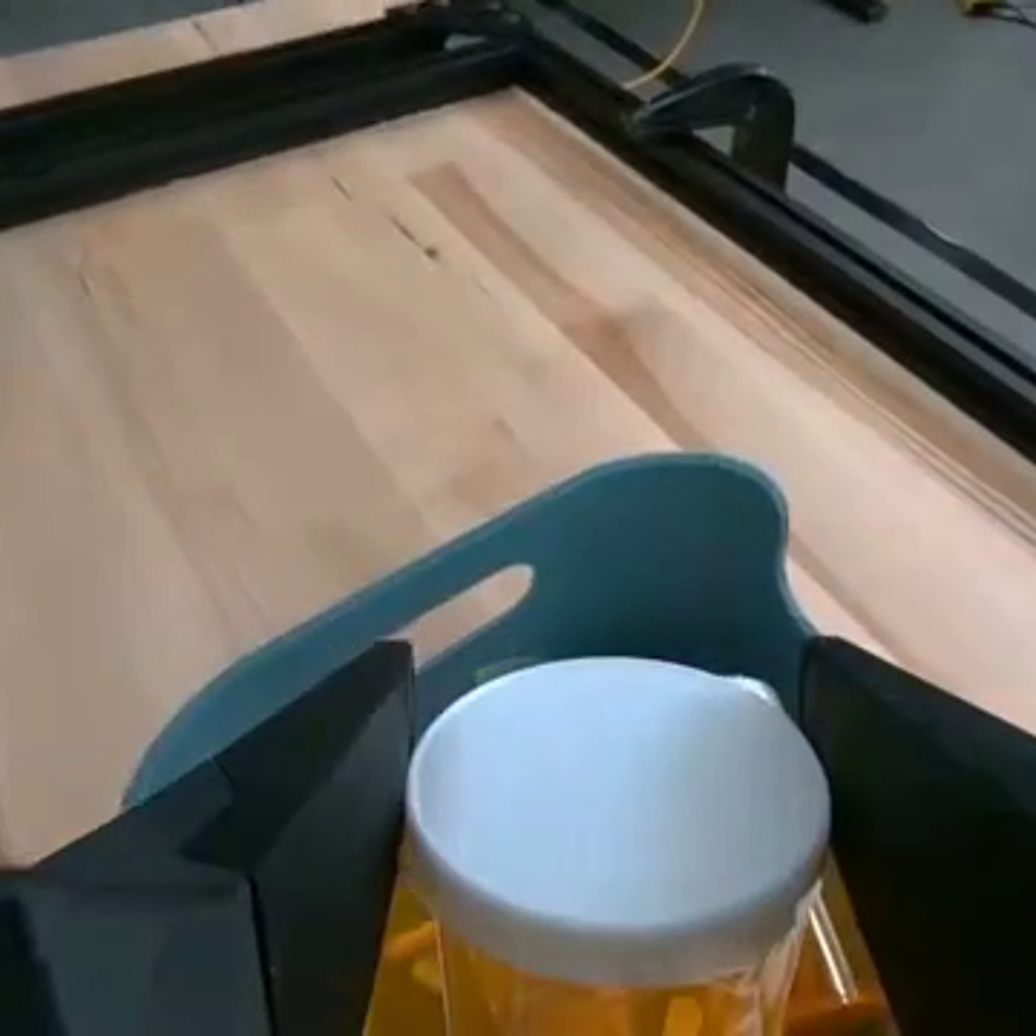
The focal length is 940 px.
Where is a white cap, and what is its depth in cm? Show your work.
Position in the image: (617, 778)
Edges: (410, 823), (827, 823)
Size in pixels = 827 - 410 = 417 px
Actual size ≈ 3.8 cm
Distance = focal length * actual size / size in pixels = 940 * 3.8 / 417 = 8.6 cm
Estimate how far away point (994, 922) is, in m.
0.069
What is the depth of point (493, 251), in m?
0.392
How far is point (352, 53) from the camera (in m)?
0.487
